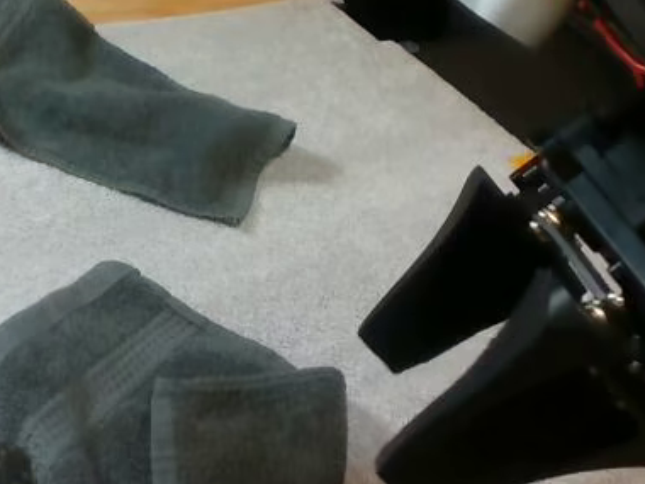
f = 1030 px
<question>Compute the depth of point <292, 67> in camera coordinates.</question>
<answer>86.9 cm</answer>
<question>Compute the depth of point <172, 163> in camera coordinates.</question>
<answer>68.2 cm</answer>
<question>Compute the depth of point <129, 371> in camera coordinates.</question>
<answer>54.6 cm</answer>
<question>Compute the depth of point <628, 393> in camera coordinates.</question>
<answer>23.6 cm</answer>
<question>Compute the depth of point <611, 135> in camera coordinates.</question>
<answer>26.8 cm</answer>
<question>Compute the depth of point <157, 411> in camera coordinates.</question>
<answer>53.1 cm</answer>
